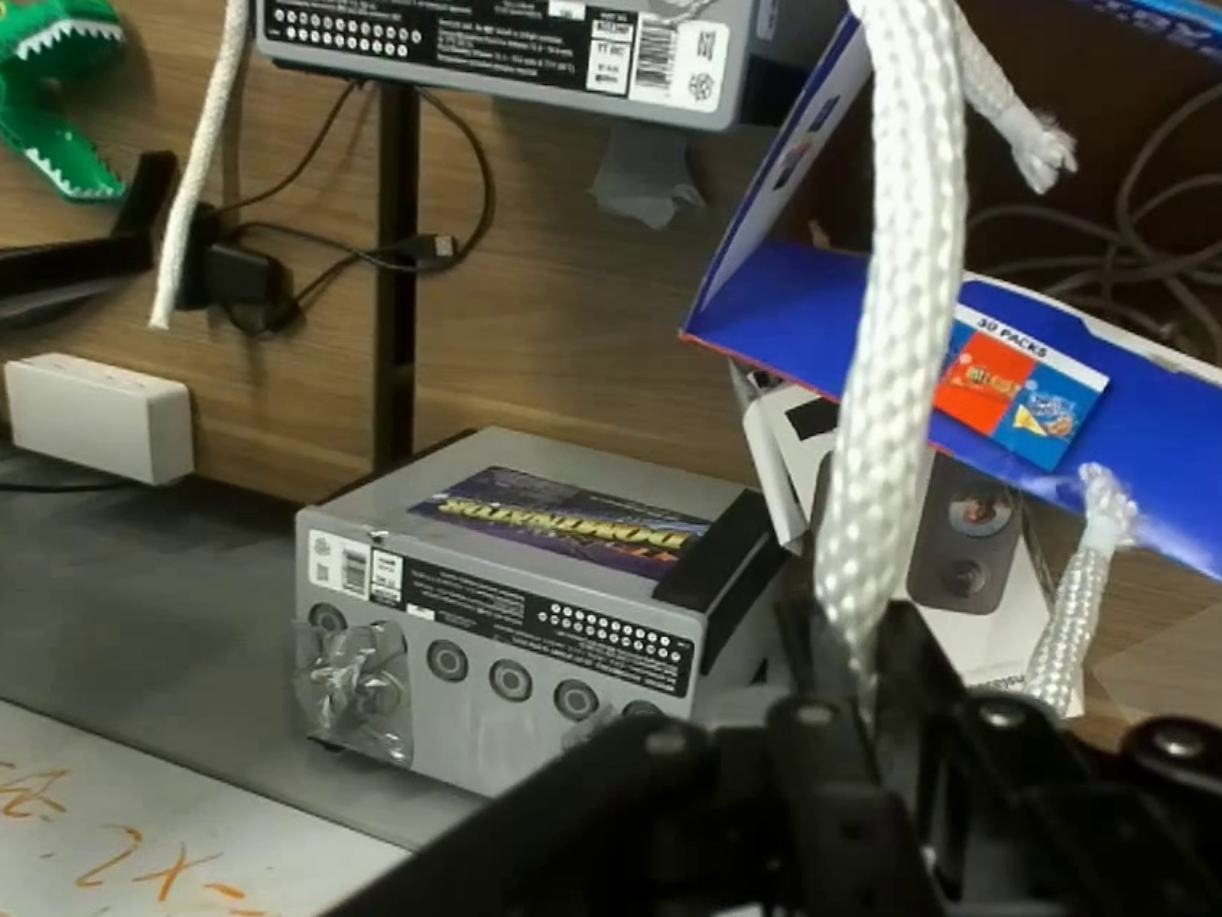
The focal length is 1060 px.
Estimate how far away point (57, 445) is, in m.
0.840
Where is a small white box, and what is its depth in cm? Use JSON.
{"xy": [96, 413], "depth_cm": 81.6}
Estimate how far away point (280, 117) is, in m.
0.724
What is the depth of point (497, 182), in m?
0.685
